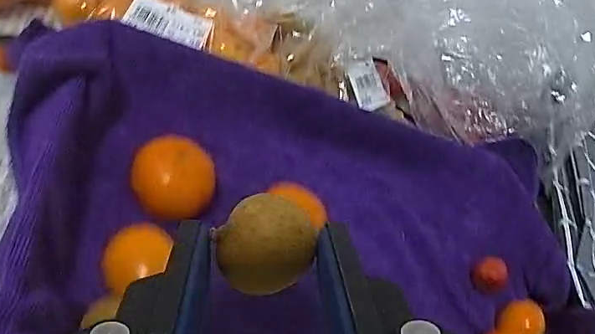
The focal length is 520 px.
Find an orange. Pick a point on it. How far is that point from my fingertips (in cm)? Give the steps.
Where the fingertips would meet: pixel (261, 239), depth ≈ 13.1 cm
Orange: pixel (170, 172), depth ≈ 22.6 cm
Forward = object depth − fingertip depth = 22.6 − 13.1 = 9.5 cm
Right of the fingertips ≈ -4.1 cm
Down from the fingertips ≈ -0.5 cm
Distance = √(forward² + right² + down²) = √(9.5² + (-4.1)² + (-0.5)²) = 10.4 cm
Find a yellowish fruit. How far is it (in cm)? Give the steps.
Pixel: (268, 240)
Opposite edges: (234, 287), (296, 204)
Size in the image = √((296 − 234)² + (287 − 204)²) = 104 px
Actual size ≈ 2.5 cm
Distance from the camera = focal length × actual size / size in the image = 520 × 2.5 / 104 = 12.5 cm
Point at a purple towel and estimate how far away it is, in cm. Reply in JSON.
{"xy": [426, 206], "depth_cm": 34.3}
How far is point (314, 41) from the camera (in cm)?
38.8
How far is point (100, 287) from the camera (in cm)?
19.1
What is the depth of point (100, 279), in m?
0.194
